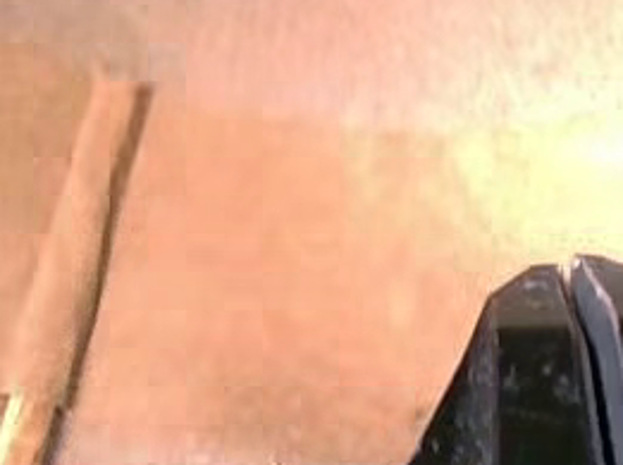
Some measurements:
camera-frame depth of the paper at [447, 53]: 12.3 cm
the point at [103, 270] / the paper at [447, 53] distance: 5.1 cm
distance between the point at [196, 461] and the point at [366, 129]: 4.6 cm
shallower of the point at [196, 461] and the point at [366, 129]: the point at [196, 461]
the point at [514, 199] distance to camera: 11.1 cm
